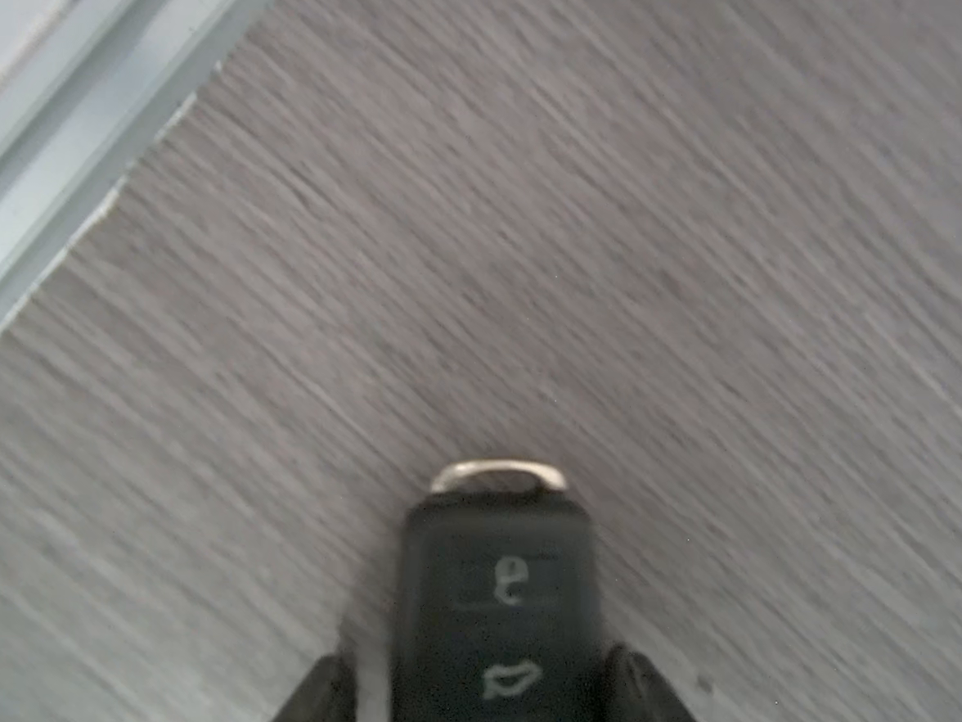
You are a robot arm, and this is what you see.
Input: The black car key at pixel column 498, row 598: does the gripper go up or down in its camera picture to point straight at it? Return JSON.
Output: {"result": "up"}
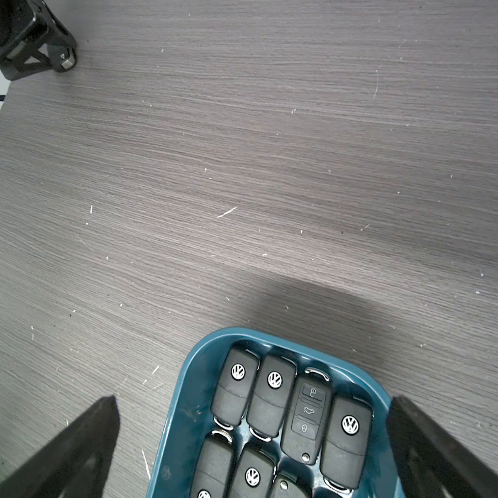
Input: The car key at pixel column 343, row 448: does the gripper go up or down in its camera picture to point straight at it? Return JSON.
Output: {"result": "down"}
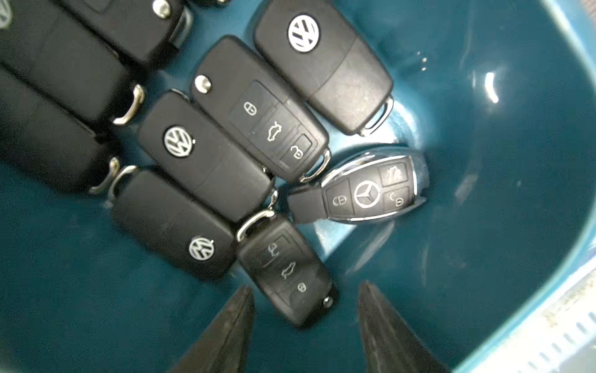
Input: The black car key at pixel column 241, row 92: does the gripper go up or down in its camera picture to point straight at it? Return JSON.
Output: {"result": "up"}
